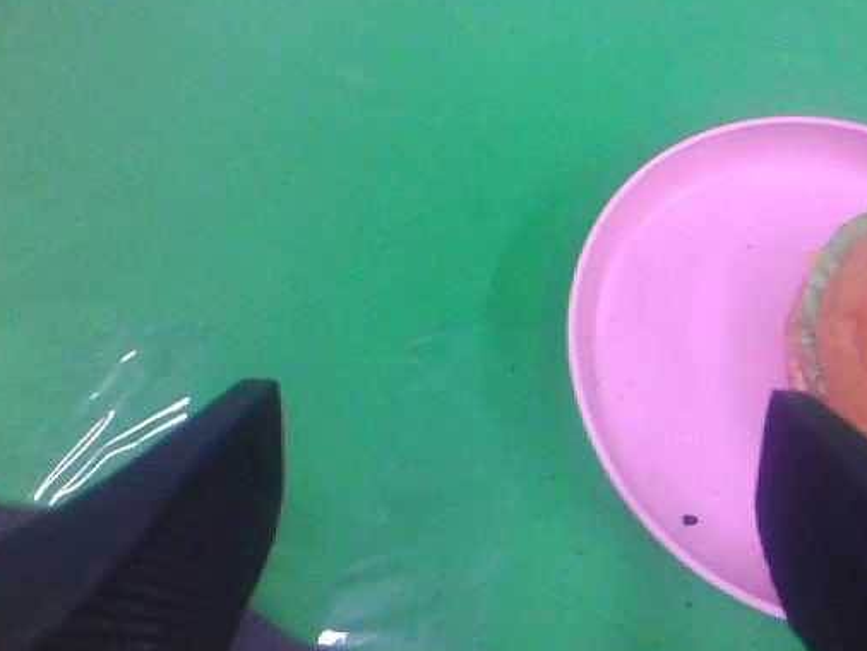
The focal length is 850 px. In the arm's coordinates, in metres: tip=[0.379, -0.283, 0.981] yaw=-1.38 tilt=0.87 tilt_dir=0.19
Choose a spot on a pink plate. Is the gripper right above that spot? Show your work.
Pink plate: pixel (681, 305)
Where the gripper would land: (514, 609)
Offset right in the picture ~ 0.073 m
Offset up in the picture ~ 0.121 m
Picture right, in the arm's axes = (cos(yaw), sin(yaw)) = (cos(-1.38), sin(-1.38)) = (0.190, -0.982)
Picture up, in the arm's axes = (-sin(yaw), cos(yaw)) = (0.982, 0.190)
Move = offset right * picture right + offset up * picture up = 0.073 * (0.190, -0.982) + 0.121 * (0.982, 0.190) = (0.133, -0.049) m
Target = tip + move = (0.379, -0.283) + (0.133, -0.049) = (0.512, -0.332) m
Length of the move = sqrt(0.133**2 + (-0.049)**2) = 0.142 m
Lined up (within 0.02 m)? 0.142 >= 0.02, so no
